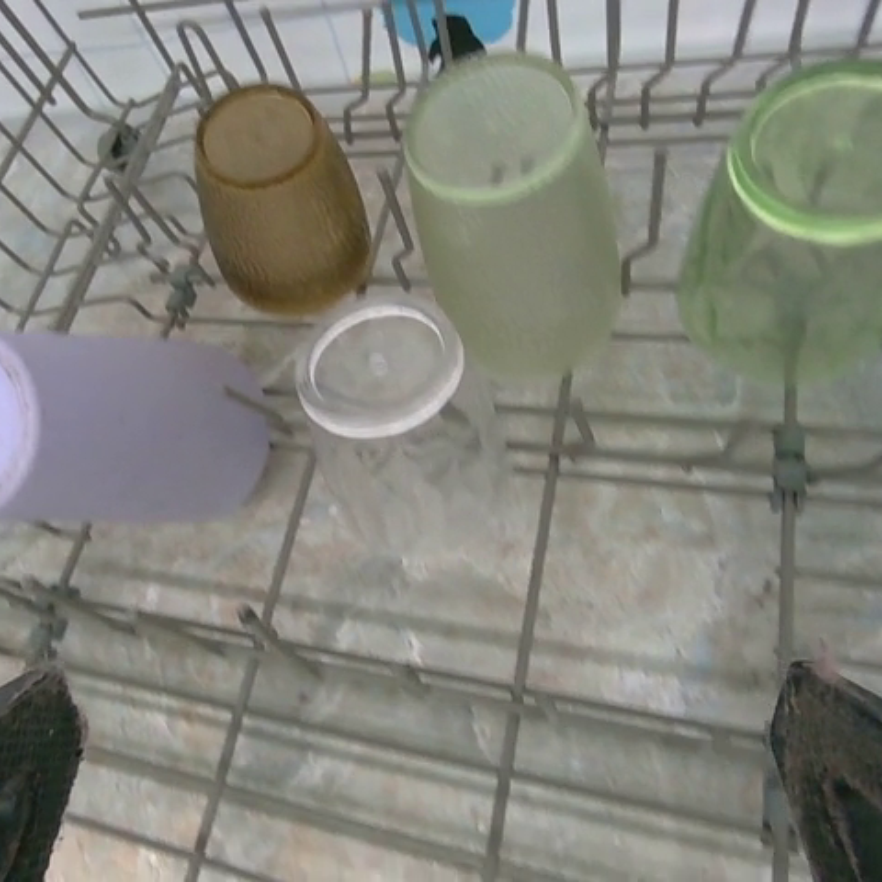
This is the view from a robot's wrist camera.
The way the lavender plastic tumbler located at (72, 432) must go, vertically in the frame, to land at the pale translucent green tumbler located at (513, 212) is up.
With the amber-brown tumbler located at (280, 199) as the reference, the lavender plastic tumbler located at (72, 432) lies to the left in the picture.
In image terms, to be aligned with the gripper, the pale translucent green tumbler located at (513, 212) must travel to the left.
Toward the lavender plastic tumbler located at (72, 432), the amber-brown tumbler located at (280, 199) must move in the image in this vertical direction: down.
